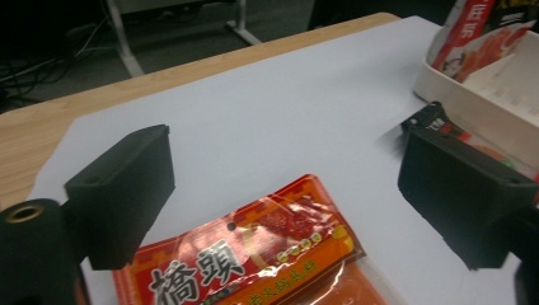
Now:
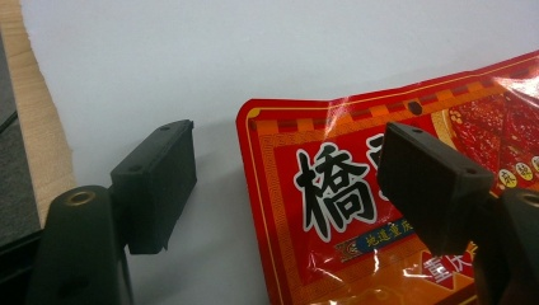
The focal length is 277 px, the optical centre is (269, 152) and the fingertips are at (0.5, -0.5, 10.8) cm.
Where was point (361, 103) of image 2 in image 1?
[198, 232]
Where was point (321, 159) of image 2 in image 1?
[169, 270]
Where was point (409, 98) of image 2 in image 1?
[228, 221]
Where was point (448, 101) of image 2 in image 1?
[252, 217]
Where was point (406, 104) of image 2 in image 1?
[225, 226]
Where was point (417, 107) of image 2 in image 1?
[233, 226]
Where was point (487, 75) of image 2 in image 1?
[279, 195]
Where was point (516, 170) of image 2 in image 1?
[289, 251]
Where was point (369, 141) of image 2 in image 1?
[198, 254]
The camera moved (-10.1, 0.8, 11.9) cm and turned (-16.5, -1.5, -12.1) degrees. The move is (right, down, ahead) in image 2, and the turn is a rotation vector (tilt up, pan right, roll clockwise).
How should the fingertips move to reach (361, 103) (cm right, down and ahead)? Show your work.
Match in image 1: (198, 232)
Lens distortion: small
Without the rotation = (198, 232) rotated by (16.5, 1.5, 12.1) degrees = (201, 135)
Parallax in x = 201 − 361 = -160 px
Pixels from centre = 201 − 269 = -68 px
Depth = (focal length × move right − pixels from centre × move ahead) ÷ parallax = (277 × (-10.1) − (-68) × 11.9) ÷ (-160) = (-2797.7 − (-809.2)) ÷ (-160) = -1988.5 ÷ (-160) = 12.4 cm
Right of the camera = (x − centre x) × depth ÷ focal length = (361 − 269) × 12.4 ÷ 277 = 4.1 cm
Down from the camera = (y − centre y) × depth ÷ focal length = (103 − 152) × 12.4 ÷ 277 = -2.2 cm
Offset = (right, down, depth) − fingertips = (4.1, -2.2, 12.4) − (0.5, -0.5, 10.8) = (3.6, -1.7, 1.6) cm
Is that point where the fingertips would close? no
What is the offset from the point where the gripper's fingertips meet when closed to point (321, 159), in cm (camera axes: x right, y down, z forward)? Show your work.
Match in image 1: (169, 270)
Lens distortion: small
Without the rotation = (169, 270) rotated by (16.5, 1.5, 12.1) degrees = (170, 163)
Parallax in x = 170 − 321 = -151 px
Pixels from centre = 170 − 269 = -99 px
Depth = (focal length × move right − pixels from centre × move ahead) ÷ parallax = (277 × (-10.1) − (-99) × 11.9) ÷ (-151) = (-2797.7 − (-1178.1)) ÷ (-151) = -1619.6 ÷ (-151) = 10.7 cm
Right of the camera = (x − centre x) × depth ÷ focal length = (321 − 269) × 10.7 ÷ 277 = 2.0 cm
Down from the camera = (y − centre y) × depth ÷ focal length = (159 − 152) × 10.7 ÷ 277 = 0.3 cm
Offset = (right, down, depth) − fingertips = (2.0, 0.3, 10.7) − (0.5, -0.5, 10.8) = (1.5, 0.8, -0.1) cm
Is that point where the fingertips would close? yes
